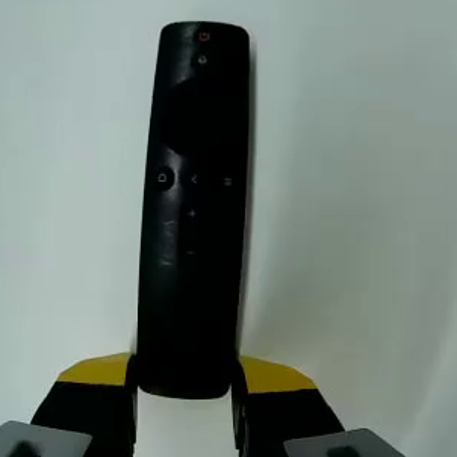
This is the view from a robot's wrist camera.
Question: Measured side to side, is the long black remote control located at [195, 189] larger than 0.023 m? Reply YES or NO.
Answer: YES

